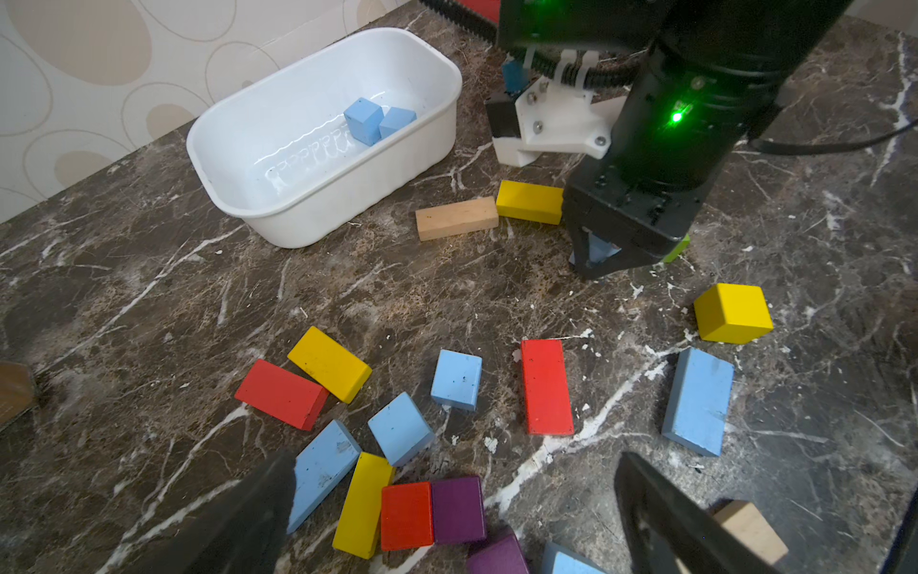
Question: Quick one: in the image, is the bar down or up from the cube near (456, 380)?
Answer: down

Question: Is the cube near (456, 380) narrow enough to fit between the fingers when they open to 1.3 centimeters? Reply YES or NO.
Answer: NO

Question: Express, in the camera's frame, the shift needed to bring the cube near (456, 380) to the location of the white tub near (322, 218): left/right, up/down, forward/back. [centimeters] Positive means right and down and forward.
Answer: (-11.9, -11.4, 7.2)

